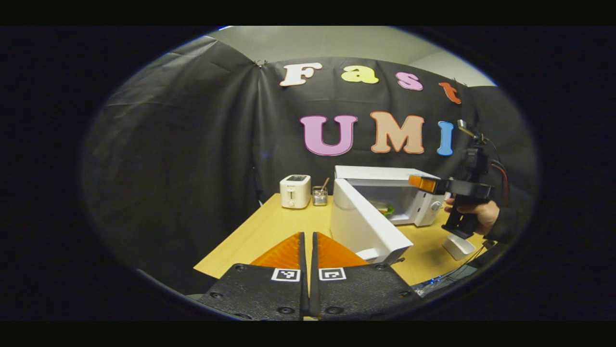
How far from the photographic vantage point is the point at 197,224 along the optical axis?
22.35 inches

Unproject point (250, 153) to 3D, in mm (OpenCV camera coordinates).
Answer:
(-356, -176, 886)

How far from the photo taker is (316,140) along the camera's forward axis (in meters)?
0.837

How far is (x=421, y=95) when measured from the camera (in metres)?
0.622

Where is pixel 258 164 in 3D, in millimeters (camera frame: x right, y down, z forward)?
(-322, -99, 944)

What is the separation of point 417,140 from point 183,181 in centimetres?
123.9

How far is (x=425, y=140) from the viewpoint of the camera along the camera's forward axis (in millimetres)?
712

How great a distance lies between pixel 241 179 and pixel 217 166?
20.0cm

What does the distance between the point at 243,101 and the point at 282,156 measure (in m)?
0.455

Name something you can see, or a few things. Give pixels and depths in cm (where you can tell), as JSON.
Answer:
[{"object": "white toaster", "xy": [295, 191], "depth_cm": 67.8}, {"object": "small glass jar", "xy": [319, 195]}]

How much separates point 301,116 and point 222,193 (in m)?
0.642

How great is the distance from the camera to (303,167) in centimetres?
90.6

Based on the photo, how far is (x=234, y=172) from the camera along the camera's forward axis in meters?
0.786

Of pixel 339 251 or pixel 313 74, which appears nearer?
pixel 339 251

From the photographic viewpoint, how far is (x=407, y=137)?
73.4 centimetres

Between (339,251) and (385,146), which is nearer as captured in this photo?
(339,251)

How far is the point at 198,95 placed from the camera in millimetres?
460
